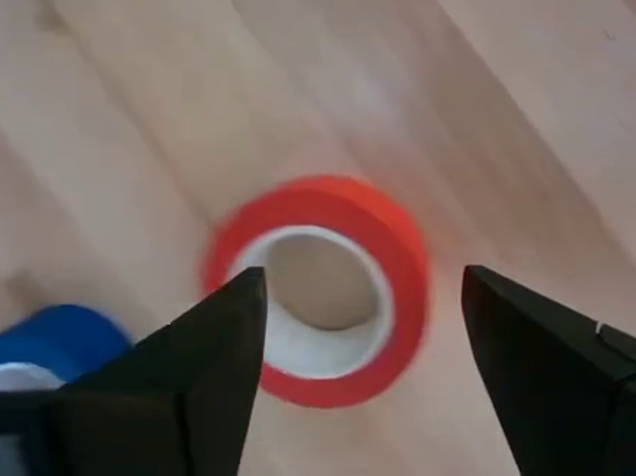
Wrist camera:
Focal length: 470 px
From the camera's view, to sweep the dark blue roll seen at 40,351 away from the gripper, do you sweep to the right? no
Does moving the red tape roll seen at 409,280 a short way to the left in the image take it farther from the dark blue roll seen at 40,351? no
